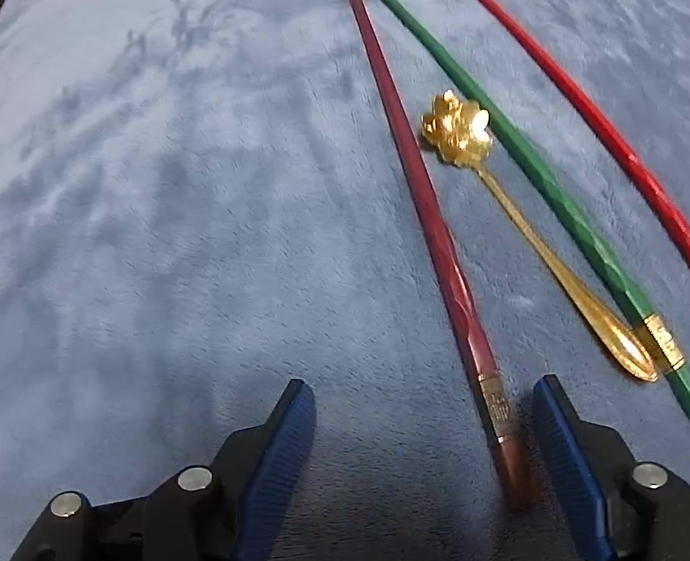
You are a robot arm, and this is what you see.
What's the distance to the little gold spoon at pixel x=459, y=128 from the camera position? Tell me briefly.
Estimated at 15.3 centimeters.
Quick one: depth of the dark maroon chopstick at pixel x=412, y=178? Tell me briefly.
That's 15.4 centimeters.
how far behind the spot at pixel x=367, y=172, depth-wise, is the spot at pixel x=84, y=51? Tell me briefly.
Depth difference is 4.5 centimeters.
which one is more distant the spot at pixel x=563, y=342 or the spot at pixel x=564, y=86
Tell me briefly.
It's the spot at pixel x=564, y=86.
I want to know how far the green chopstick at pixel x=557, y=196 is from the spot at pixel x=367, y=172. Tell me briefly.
Looks like 6.6 centimeters.
